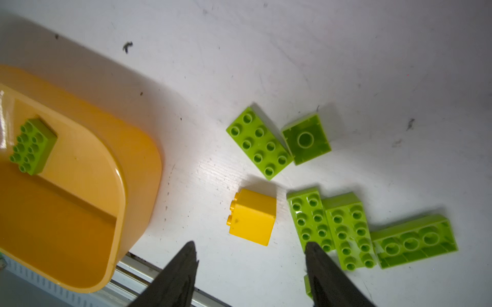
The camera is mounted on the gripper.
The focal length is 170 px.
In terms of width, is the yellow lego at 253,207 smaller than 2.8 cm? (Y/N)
N

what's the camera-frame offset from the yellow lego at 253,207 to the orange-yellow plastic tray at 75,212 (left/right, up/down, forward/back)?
Left: 22.2 cm, down: 2.4 cm and forward: 5.8 cm

